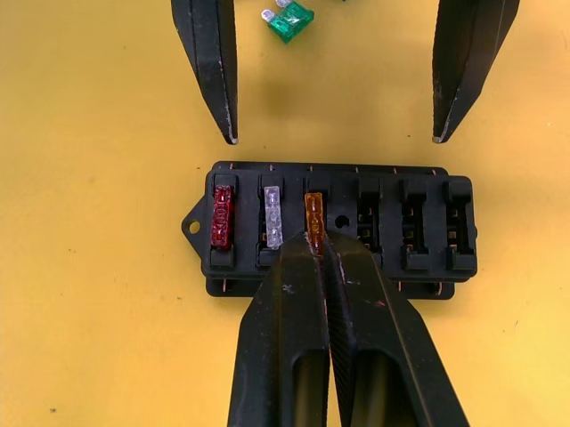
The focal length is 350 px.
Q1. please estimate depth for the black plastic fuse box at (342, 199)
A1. 4.4 inches

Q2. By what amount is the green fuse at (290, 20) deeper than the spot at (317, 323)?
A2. 3.5 inches

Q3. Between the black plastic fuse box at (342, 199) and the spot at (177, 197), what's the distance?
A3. 2.5 inches

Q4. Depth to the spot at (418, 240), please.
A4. 4.5 inches

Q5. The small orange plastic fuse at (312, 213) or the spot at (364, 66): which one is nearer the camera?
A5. the small orange plastic fuse at (312, 213)

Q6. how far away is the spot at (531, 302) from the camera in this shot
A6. 5.3 inches

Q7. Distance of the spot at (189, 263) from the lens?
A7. 5.1 inches

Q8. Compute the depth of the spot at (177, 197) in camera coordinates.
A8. 5.3 inches

